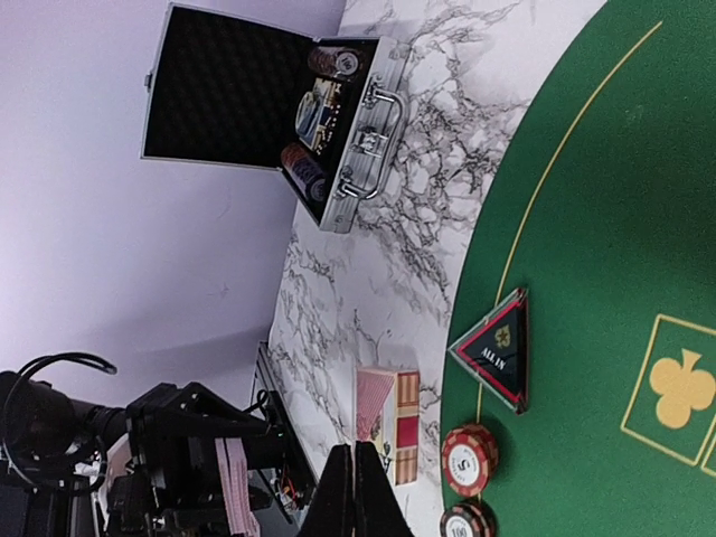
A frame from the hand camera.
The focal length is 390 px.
(1) Which has the larger depth value, the open metal case at x=281, y=101 or the surface at x=264, y=335?
Solution: The surface at x=264, y=335
(2) From where this photo was taken, how far away is the surface at x=614, y=365?
Solution: 5.8 inches
(3) Would the surface at x=651, y=90 be farther from the viewpoint than the surface at x=399, y=68?
Solution: No
(4) How far from the camera would you say the surface at x=458, y=501 is?
Solution: 8.7 inches
(5) If I drew a straight line from the surface at x=614, y=365 to the open metal case at x=281, y=101, how long would it be?
Solution: 20.0 inches
(6) please estimate depth for the surface at x=407, y=72
Solution: 13.0 inches
(7) Depth reading at the surface at x=467, y=161?
Solution: 10.0 inches
